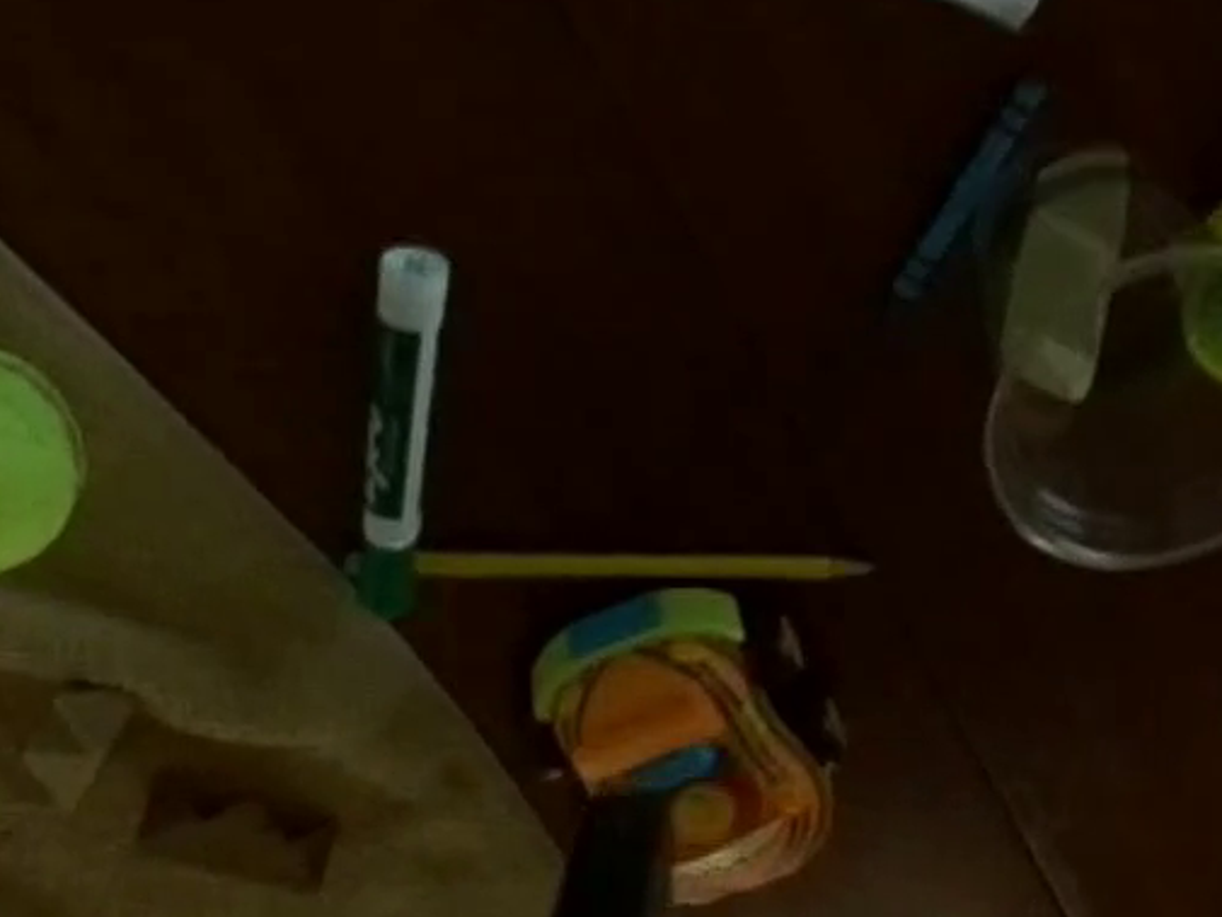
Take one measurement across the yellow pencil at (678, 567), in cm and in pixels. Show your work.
Physical size ≈ 14.9 cm
Edges: (417, 564), (869, 570)
Size in the image = √((869 − 417)² + (570 − 564)²) = 452 px
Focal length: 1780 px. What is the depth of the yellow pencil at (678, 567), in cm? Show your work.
Depth = focal length × physical size ÷ size in the image = 1780 × 14.9 ÷ 452 = 58.7 cm
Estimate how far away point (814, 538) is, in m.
0.589
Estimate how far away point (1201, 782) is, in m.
0.700
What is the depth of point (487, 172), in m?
0.487
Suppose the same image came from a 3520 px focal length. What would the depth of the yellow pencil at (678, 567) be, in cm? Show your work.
Depth = focal length × physical size ÷ size in the image = 3520 × 14.9 ÷ 452 = 116.0 cm
